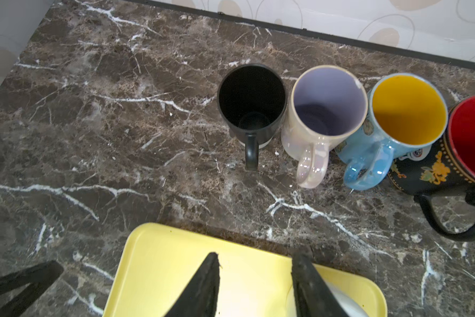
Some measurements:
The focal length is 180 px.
Prompt: Suppose wrapping paper unrolled sideways across the frame reached the white ceramic mug at (329, 108) first and the plain black ceramic mug at (251, 95) second. Which edge, right or left, did it start at?
Response: right

Prompt: Suppose the image were accidentally flipped horizontally. Would the handle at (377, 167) then show up to the left or right of the plain black ceramic mug at (251, 95)?
Response: left

Prompt: Would the handle sit on the right once the photo is rotated through 180 degrees?
Response: no

Prompt: Suppose the picture were reflected as in a mirror. Where would the gripper sit relative to the white ceramic mug at (329, 108), left or right?
Response: right

